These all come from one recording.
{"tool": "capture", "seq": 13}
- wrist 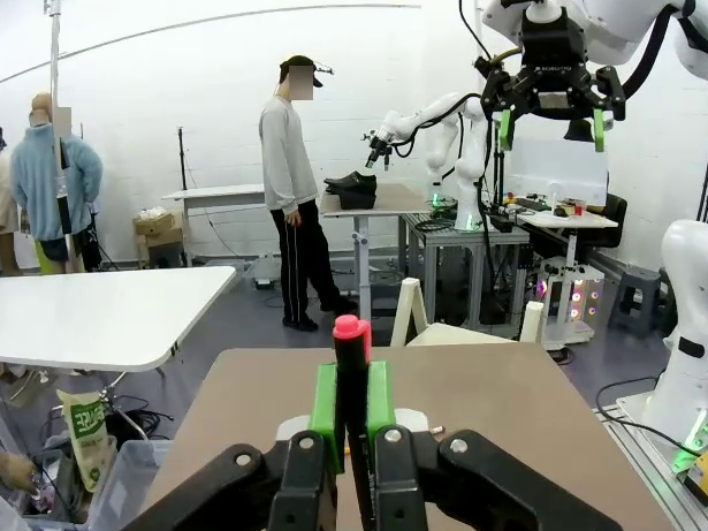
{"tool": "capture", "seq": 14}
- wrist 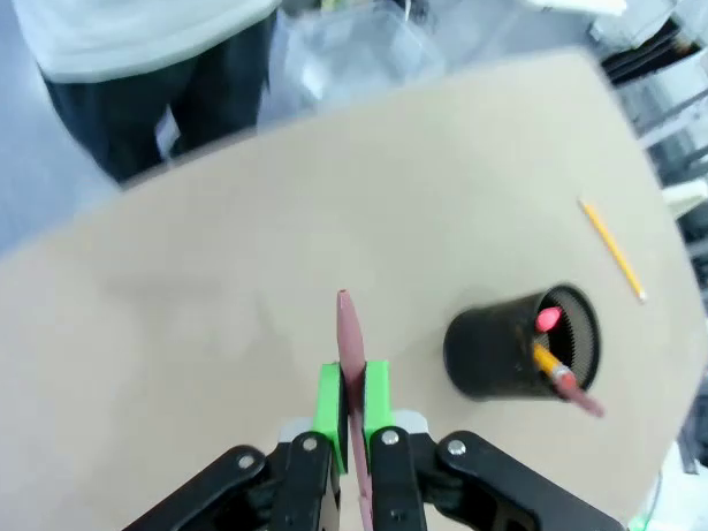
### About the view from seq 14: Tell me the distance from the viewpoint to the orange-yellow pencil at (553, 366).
230 millimetres

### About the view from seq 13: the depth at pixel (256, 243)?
3997 millimetres

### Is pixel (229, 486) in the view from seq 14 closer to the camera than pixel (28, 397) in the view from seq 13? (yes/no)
Yes

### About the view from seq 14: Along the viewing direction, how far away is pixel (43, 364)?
218 millimetres

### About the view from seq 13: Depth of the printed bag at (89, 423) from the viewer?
1327 millimetres

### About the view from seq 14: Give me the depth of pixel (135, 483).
223 millimetres

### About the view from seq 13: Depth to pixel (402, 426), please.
117 millimetres

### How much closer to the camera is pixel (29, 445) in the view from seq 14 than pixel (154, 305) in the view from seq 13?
737 millimetres

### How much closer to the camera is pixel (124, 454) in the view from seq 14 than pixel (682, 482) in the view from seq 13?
252 millimetres

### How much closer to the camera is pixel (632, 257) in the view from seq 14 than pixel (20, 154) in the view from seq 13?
1347 millimetres

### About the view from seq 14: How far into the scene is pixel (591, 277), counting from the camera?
439 millimetres

